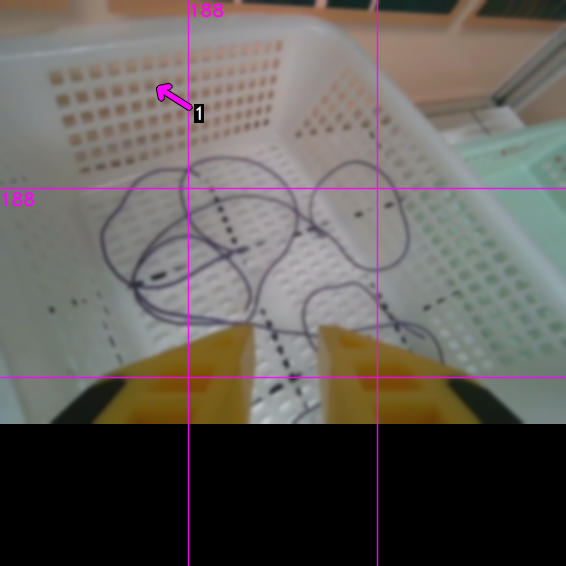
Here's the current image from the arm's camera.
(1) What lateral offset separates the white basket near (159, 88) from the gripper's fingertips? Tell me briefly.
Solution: 8.4 cm to the left or so.
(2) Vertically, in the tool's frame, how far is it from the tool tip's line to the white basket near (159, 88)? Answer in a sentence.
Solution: The white basket near (159, 88) is 4.4 cm up.
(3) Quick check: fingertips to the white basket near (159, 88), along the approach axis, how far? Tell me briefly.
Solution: About 17.8 cm.
